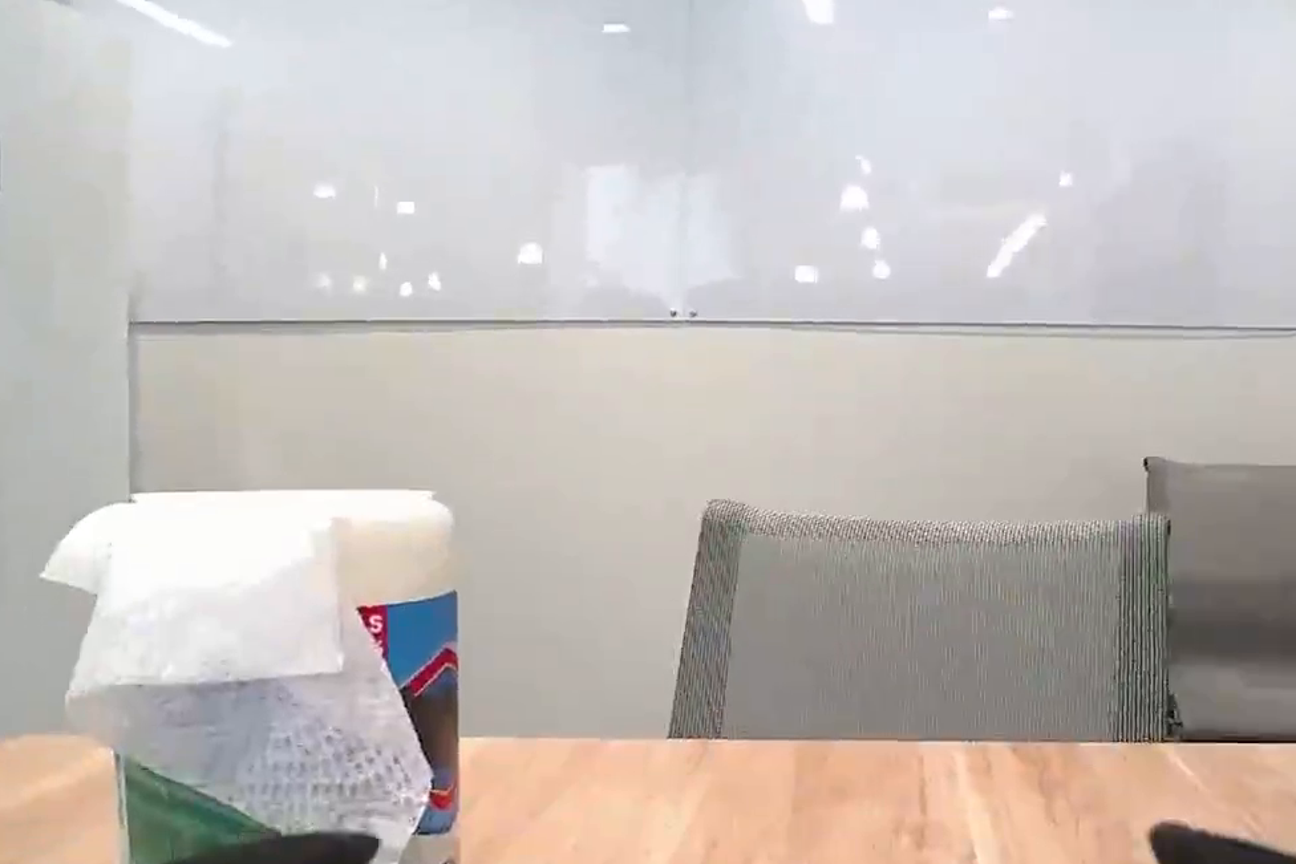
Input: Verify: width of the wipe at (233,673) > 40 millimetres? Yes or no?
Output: Yes.
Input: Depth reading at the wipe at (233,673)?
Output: 338 millimetres.
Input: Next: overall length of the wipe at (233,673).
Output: 118 millimetres.
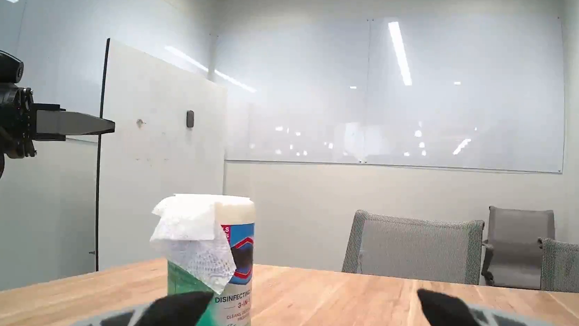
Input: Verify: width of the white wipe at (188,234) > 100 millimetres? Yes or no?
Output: No.
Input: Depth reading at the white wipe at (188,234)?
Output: 363 millimetres.
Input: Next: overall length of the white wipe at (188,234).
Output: 105 millimetres.
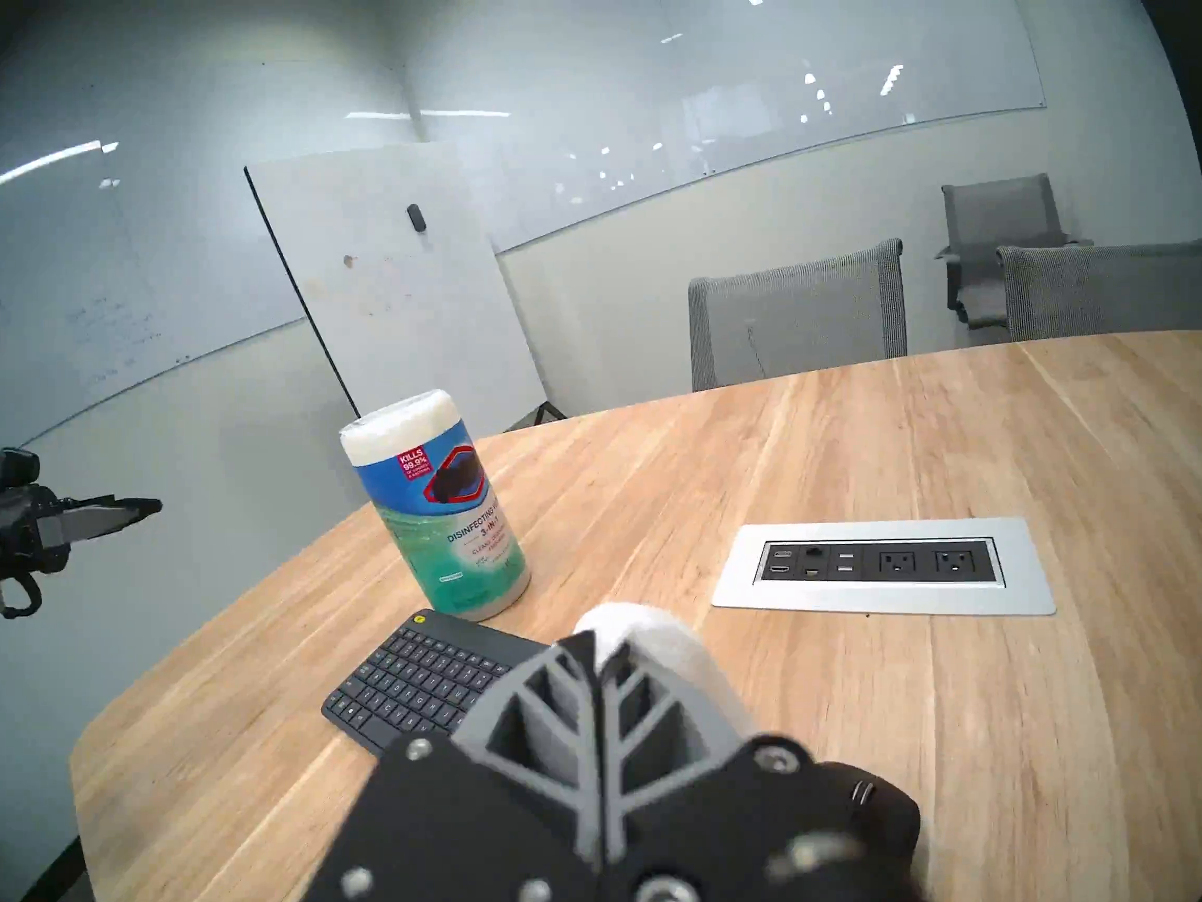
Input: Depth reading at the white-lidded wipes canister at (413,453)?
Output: 424 millimetres.
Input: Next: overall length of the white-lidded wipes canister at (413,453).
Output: 217 millimetres.
